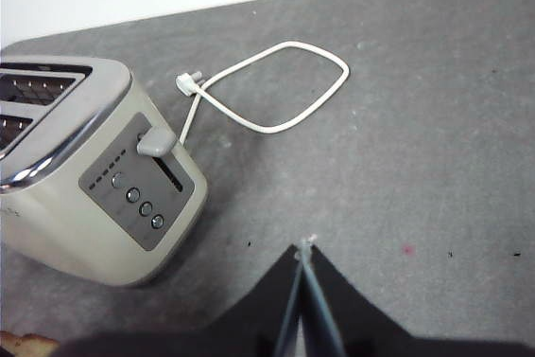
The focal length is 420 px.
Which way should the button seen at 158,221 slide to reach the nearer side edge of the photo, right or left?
left
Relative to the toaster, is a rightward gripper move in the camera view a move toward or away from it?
away from
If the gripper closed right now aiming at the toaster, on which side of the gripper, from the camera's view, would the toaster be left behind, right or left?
left
